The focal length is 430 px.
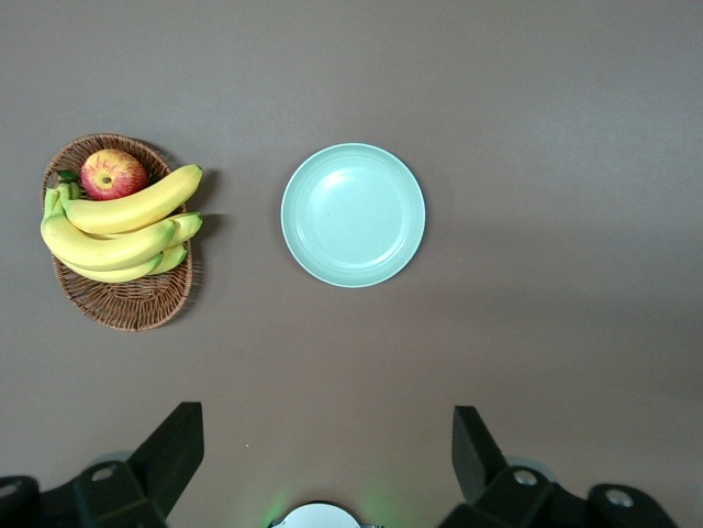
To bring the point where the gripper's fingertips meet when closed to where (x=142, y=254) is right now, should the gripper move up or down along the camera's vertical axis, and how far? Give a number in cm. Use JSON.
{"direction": "up", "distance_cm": 8.0}

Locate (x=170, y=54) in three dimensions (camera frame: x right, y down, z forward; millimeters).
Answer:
(-248, -289, 569)

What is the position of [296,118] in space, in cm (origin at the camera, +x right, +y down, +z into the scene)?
(-8.1, -20.6, 58.3)

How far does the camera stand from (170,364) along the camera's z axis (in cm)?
67.2

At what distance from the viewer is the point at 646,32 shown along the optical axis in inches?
21.49

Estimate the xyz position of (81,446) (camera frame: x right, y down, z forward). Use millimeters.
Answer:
(-460, 298, 710)

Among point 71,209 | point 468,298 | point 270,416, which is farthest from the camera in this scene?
point 270,416

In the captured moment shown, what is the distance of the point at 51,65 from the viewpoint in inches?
22.74

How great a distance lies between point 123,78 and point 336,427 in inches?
23.62

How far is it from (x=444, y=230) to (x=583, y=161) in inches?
8.32

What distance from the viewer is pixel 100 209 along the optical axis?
1.751 feet

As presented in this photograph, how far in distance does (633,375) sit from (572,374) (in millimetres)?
92

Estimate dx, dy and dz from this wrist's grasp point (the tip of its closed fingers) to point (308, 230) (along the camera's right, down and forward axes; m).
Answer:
(-0.057, -0.117, 0.445)

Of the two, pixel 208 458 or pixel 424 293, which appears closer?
pixel 424 293

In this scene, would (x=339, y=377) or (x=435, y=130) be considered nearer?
(x=435, y=130)

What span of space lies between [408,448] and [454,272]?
0.982 feet

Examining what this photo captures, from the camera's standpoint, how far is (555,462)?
0.686 metres

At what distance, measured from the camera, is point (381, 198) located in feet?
1.970

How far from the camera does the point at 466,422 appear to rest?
0.134 m

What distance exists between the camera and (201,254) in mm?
630

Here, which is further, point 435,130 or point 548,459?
point 548,459

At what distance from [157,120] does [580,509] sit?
646 mm

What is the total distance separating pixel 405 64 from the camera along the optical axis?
56.3 centimetres

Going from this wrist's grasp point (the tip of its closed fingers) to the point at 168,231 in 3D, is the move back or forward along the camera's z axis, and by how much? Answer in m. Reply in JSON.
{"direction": "forward", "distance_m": 0.376}

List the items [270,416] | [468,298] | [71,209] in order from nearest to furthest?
[71,209], [468,298], [270,416]

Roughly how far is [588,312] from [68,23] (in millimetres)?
831

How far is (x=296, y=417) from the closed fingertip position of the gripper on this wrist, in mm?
555
